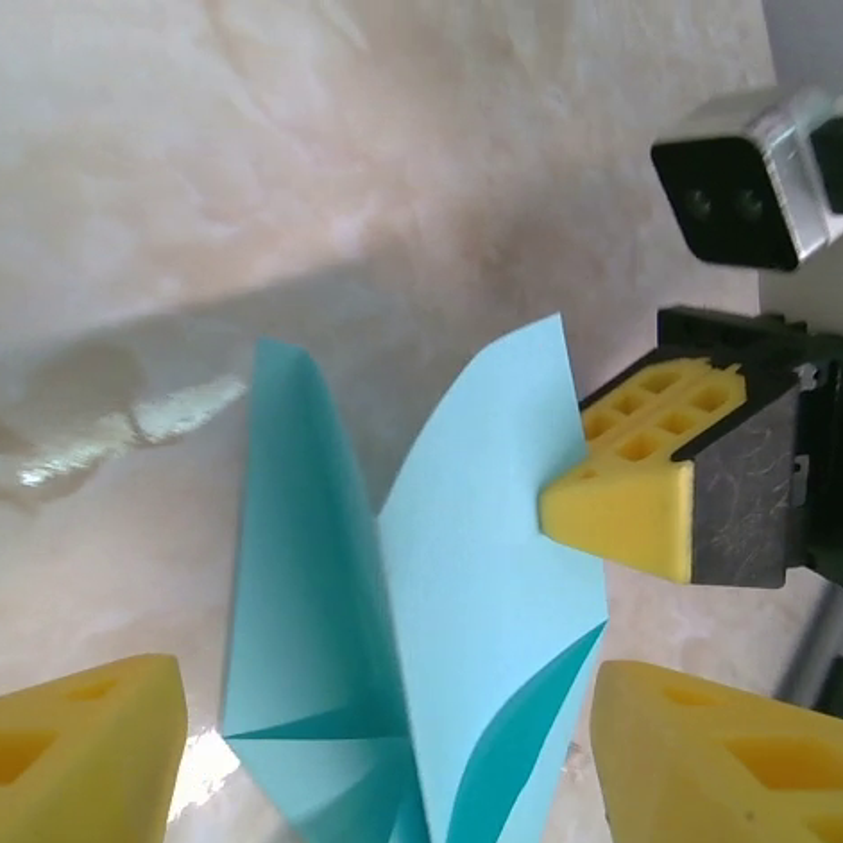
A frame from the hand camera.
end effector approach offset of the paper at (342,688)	67 mm
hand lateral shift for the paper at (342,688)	12 mm left
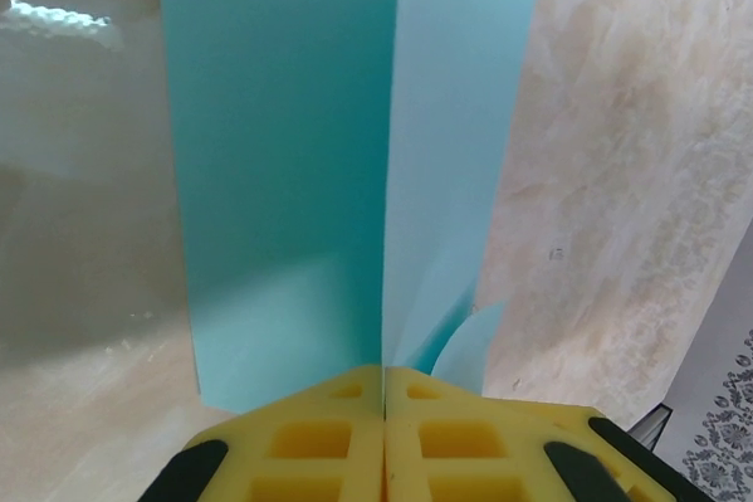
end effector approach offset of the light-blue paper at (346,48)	34 mm
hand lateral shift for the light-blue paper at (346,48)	8 mm left
